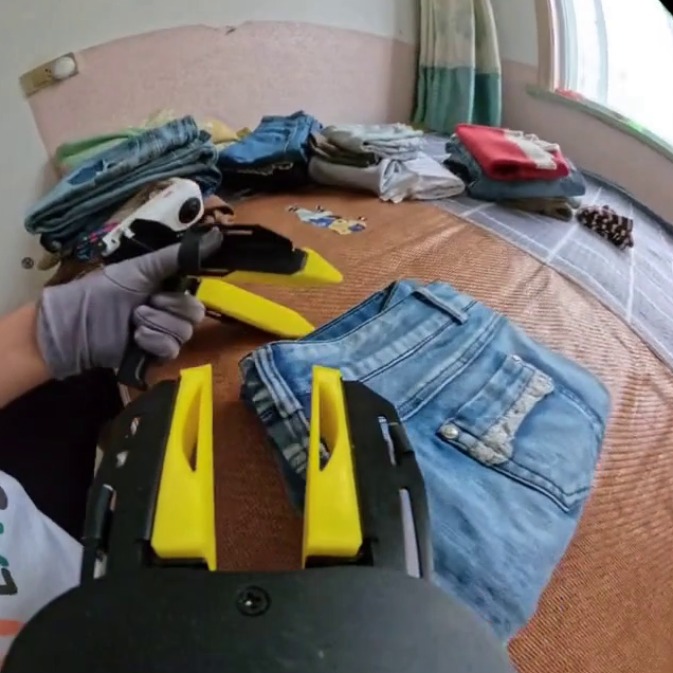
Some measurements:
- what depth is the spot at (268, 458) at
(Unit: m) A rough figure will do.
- 0.25 meters
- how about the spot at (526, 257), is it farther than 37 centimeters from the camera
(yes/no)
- yes
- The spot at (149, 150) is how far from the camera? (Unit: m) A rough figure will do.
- 0.44 meters
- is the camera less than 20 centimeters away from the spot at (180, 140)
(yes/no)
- no
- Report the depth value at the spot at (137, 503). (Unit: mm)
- 54 millimeters
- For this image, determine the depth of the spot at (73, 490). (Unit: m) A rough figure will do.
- 0.27 meters
